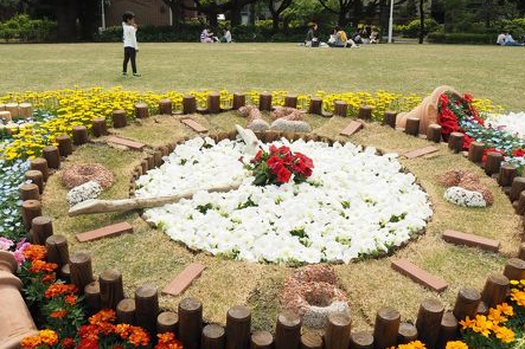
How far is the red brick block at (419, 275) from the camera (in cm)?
371.9
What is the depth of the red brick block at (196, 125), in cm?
663.3
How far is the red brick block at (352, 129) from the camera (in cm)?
665.0
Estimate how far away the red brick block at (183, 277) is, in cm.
359.2
